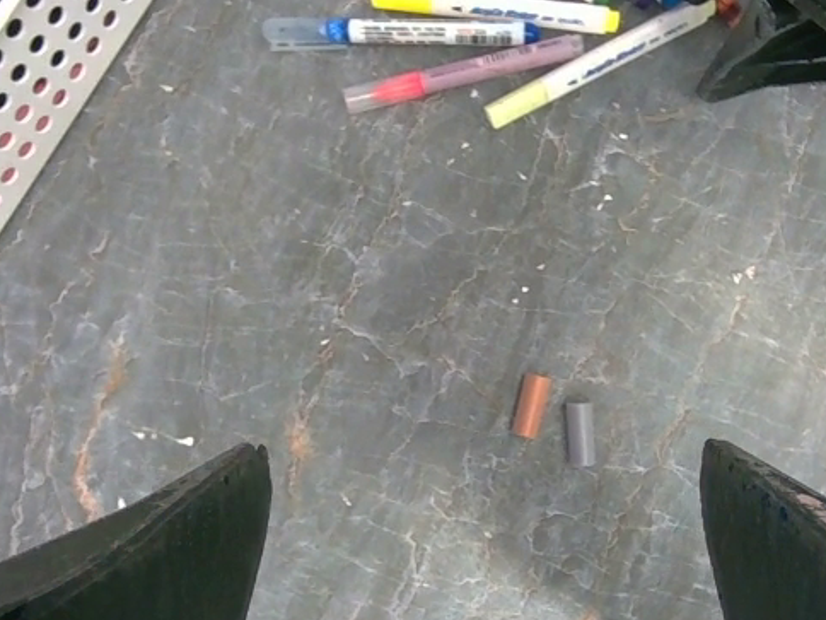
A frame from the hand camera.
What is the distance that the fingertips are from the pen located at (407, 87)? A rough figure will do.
around 26 centimetres

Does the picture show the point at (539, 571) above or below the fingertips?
below

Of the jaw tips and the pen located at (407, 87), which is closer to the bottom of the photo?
the jaw tips

